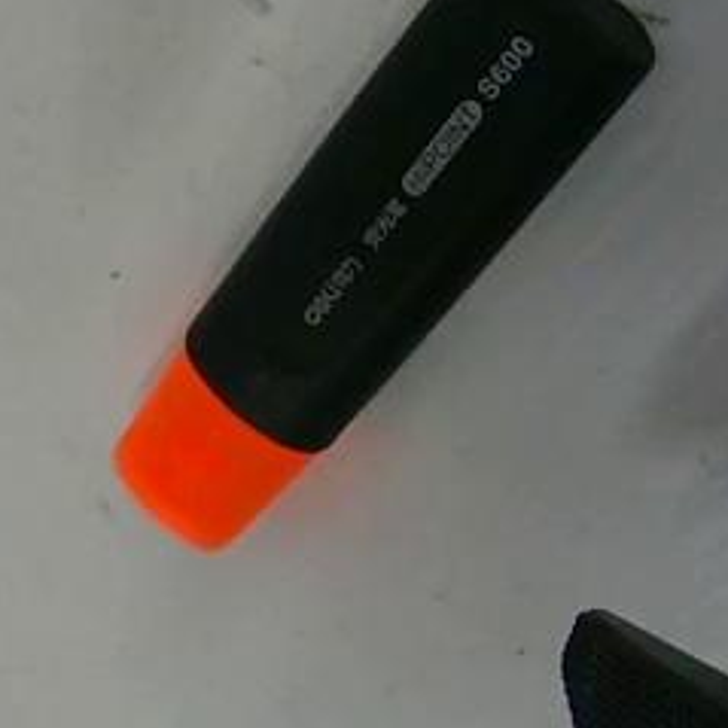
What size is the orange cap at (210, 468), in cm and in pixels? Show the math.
True span ≈ 2.4 cm
Opposite edges: (140, 413), (260, 507)
Apparent span = sqrt((260 - 140)^2 + (507 - 413)^2) = 152 px
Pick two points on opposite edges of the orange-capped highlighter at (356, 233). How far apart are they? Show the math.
True span ≈ 2.5 cm
Opposite edges: (293, 183), (448, 307)
Apparent span = sqrt((448 - 293)^2 + (307 - 183)^2) = 198 px
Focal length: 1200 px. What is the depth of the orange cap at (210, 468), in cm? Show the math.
Depth = focal length * true span / apparent span = 1200 * 2.4 / 152 = 18.9 cm
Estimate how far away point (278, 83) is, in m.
0.16
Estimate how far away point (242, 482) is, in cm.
18.3
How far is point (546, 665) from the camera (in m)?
0.19
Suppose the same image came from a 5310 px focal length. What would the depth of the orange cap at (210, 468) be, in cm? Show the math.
Depth = focal length * true span / apparent span = 5310 * 2.4 / 152 = 83.8 cm
